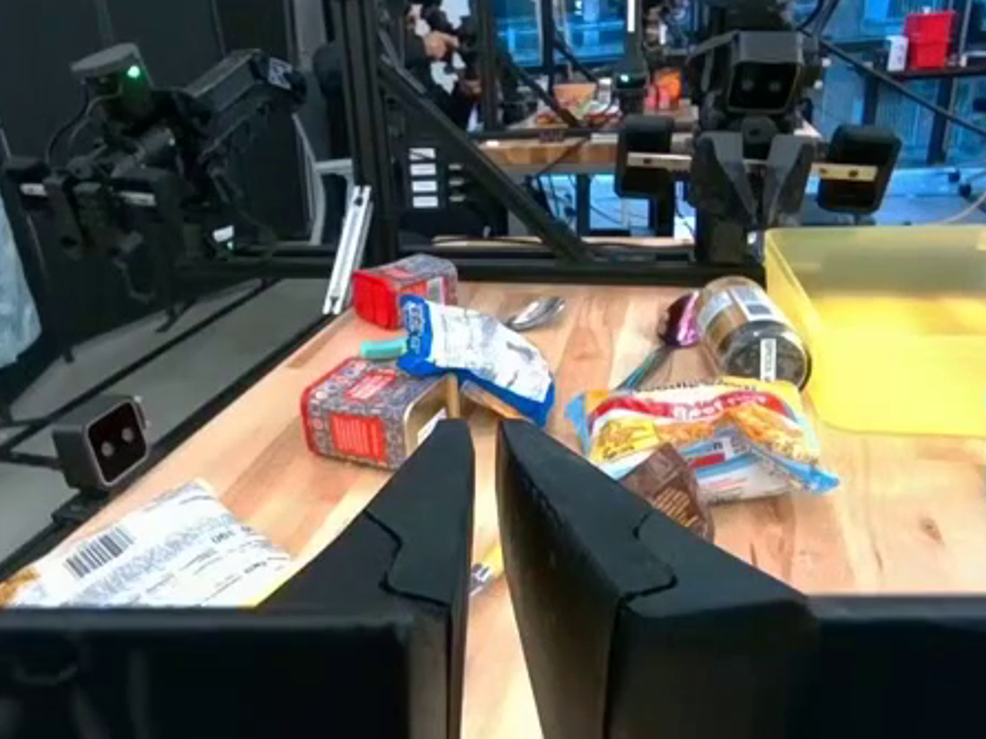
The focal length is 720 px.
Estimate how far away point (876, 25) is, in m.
3.653
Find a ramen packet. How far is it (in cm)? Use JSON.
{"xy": [732, 421], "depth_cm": 35.8}
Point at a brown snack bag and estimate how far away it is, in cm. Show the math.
Location: (659, 481)
Edge pixels: (644, 462), (713, 531)
Apparent size = √((713 − 644)² + (531 − 462)²) = 98 px
Actual size ≈ 4.1 cm
Distance = focal length × actual size / apparent size = 720 × 4.1 / 98 = 30.1 cm
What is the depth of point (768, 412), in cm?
36.5
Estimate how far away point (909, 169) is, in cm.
376.5
